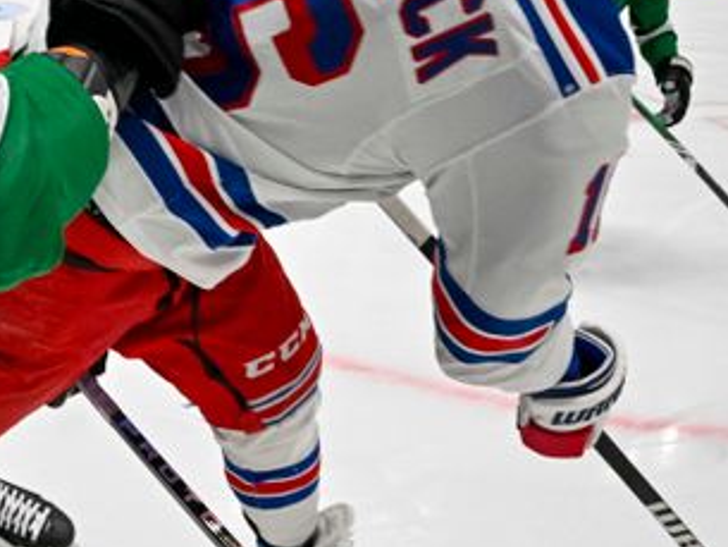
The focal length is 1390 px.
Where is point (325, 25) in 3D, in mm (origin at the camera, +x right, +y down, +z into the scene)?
(-39, -256, 1436)

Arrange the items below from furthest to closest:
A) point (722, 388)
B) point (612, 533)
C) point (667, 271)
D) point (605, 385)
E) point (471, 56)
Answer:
1. point (667, 271)
2. point (722, 388)
3. point (612, 533)
4. point (605, 385)
5. point (471, 56)

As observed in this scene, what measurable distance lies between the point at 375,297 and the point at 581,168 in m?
2.18

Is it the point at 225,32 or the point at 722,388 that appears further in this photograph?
the point at 722,388

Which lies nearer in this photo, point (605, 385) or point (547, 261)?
point (547, 261)

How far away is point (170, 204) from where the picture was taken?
1.55 metres

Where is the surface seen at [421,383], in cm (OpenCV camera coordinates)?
(12, 23, 306)

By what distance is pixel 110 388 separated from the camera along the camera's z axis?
2.92 metres

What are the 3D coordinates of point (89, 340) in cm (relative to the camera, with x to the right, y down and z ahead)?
(-33, 8, 164)

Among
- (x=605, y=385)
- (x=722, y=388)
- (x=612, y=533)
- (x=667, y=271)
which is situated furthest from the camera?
(x=667, y=271)

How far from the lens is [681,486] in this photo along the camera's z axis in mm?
2646

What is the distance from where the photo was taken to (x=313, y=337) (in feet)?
6.38

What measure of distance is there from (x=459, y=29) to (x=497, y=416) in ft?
5.06

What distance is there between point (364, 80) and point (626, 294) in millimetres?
2531

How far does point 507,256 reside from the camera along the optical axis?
1559mm

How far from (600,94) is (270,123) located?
342 millimetres

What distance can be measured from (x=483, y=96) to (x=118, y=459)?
1.27 m

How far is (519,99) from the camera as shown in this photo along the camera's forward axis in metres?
1.46

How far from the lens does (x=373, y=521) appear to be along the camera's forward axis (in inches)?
92.5

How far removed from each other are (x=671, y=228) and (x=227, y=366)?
10.0 feet

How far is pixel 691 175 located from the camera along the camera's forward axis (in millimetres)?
5362

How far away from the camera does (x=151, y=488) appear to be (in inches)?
93.3

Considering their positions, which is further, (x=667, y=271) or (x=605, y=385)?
(x=667, y=271)
